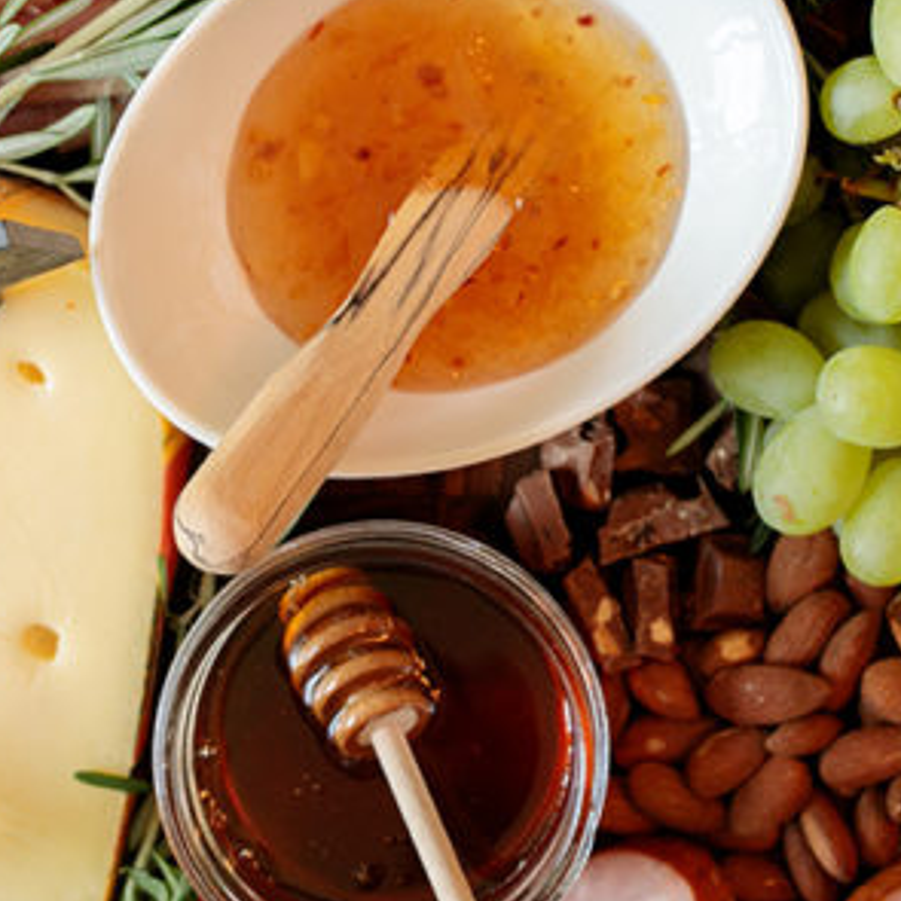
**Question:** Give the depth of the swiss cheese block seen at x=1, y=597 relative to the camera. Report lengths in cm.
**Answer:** Approx. 43.2 cm

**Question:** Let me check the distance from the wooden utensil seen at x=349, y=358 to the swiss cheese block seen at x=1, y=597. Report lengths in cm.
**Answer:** Approx. 10.4 cm

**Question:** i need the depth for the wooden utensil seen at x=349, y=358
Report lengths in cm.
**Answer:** Approx. 37.7 cm

